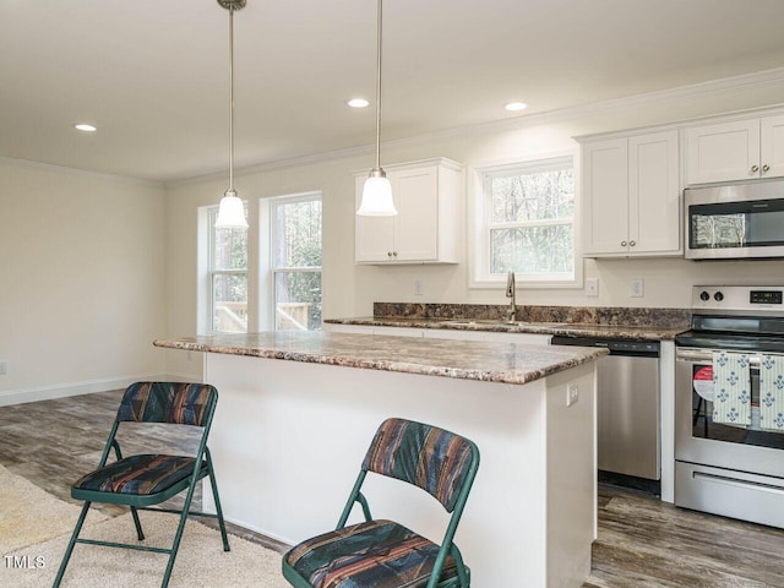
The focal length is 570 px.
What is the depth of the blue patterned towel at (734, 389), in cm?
283.2
